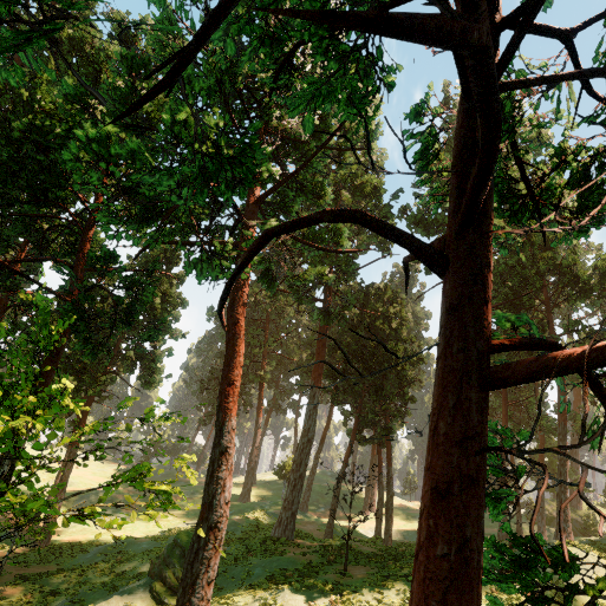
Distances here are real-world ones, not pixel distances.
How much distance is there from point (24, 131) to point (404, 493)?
239 ft

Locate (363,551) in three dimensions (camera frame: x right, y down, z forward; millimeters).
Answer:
(3766, 15424, 22087)

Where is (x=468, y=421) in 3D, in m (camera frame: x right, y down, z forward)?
(1.23, 0.88, 2.67)

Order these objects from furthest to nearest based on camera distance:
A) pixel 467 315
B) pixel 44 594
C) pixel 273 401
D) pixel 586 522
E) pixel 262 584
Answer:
pixel 273 401 > pixel 586 522 > pixel 44 594 > pixel 262 584 > pixel 467 315

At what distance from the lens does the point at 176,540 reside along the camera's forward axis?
63.7 feet

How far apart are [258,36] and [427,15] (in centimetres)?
421

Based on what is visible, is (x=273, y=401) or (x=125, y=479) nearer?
(x=125, y=479)

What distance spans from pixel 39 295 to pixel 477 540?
12113mm

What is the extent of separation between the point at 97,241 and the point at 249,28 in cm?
2970

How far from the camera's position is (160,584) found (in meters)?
17.6

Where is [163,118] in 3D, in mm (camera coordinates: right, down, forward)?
(-3201, -4229, 9368)

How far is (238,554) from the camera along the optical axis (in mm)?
21000

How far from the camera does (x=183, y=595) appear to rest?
10.1m

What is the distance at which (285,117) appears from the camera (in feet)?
65.2

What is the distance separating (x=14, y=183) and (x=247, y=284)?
13.7m

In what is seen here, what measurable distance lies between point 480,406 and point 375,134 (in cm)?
1938

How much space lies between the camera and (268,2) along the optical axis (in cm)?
429

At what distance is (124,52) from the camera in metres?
16.1

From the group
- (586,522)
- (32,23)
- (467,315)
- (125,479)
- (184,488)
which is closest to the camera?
(32,23)

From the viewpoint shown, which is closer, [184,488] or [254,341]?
[254,341]

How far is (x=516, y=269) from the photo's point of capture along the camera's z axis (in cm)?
3200

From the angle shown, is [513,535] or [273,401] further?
[273,401]

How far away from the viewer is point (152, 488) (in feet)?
40.0
